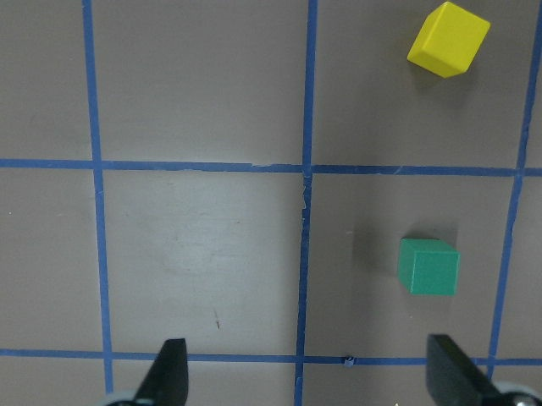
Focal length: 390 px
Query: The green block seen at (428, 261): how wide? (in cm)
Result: 6.2
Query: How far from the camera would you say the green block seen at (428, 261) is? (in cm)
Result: 41.5
